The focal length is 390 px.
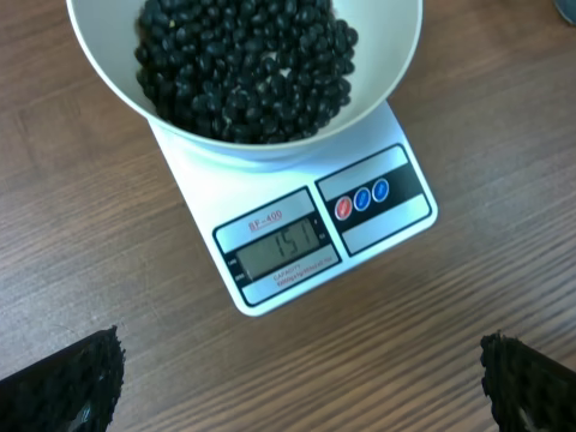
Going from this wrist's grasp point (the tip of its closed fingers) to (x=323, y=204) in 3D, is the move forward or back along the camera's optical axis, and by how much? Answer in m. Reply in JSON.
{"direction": "forward", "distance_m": 0.164}

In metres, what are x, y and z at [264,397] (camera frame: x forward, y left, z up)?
(0.258, 0.015, -0.120)

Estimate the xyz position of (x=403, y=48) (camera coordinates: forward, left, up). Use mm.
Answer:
(195, -59, 86)

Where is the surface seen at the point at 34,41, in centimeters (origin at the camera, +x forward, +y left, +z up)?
(27.9, 17.6, 12.1)

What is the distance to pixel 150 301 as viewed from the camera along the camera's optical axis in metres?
0.262

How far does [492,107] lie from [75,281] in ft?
1.086

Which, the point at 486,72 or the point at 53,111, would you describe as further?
the point at 486,72

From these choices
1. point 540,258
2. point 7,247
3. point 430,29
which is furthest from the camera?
point 430,29

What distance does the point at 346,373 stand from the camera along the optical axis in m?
0.264

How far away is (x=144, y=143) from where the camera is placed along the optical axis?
0.276m

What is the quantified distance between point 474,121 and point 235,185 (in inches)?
7.64

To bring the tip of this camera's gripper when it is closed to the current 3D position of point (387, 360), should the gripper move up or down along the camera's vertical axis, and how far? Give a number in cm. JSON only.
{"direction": "down", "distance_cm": 6.7}

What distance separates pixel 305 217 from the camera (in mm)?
257

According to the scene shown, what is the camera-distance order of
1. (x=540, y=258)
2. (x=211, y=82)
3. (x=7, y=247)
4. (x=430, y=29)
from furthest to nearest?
(x=430, y=29) → (x=540, y=258) → (x=7, y=247) → (x=211, y=82)

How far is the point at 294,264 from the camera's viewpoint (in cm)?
25.5

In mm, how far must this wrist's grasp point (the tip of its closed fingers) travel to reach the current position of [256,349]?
178

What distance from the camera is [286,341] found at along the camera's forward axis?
0.265m

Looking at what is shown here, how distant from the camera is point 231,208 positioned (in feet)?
0.828

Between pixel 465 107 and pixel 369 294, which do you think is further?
pixel 465 107

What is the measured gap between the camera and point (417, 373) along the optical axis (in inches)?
10.52

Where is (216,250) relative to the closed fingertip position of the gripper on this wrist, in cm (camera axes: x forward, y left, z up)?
(15.6, 5.0, 1.2)

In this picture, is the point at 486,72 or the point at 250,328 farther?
the point at 486,72

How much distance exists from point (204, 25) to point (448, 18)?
201mm

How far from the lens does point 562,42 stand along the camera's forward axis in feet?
1.034

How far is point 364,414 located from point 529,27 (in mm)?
337

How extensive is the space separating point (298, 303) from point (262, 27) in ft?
0.592

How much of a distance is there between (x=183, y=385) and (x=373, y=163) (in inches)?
7.61
